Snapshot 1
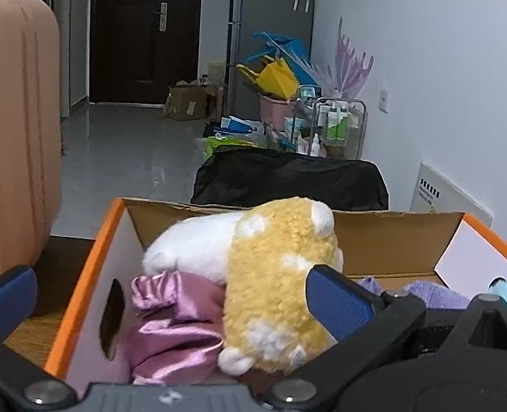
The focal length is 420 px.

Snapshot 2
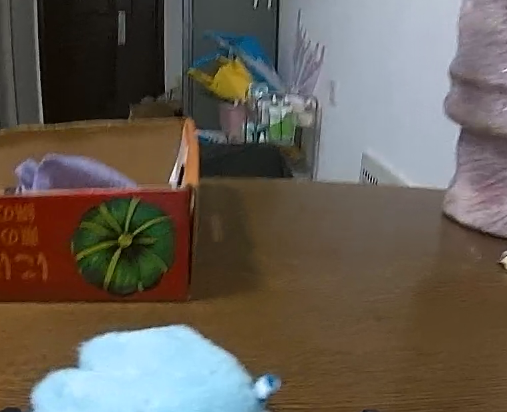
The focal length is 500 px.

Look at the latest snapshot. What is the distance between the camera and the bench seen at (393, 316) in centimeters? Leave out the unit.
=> 29
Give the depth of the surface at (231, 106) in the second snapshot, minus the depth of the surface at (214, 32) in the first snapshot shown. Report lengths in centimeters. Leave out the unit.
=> -171
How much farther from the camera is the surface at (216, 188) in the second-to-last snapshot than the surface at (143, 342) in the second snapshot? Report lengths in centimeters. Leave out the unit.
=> 89
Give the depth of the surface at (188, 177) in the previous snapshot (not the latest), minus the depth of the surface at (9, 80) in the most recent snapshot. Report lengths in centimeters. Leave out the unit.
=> -90
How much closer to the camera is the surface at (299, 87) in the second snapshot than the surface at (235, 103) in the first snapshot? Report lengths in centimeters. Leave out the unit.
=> 56
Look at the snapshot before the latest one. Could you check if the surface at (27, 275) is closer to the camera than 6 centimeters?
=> nope
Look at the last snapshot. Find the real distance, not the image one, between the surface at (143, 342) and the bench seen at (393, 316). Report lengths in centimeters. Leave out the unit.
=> 17
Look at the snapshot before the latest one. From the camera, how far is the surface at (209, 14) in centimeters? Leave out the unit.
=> 415
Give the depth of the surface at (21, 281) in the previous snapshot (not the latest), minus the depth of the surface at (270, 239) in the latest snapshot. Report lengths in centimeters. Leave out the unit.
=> -27
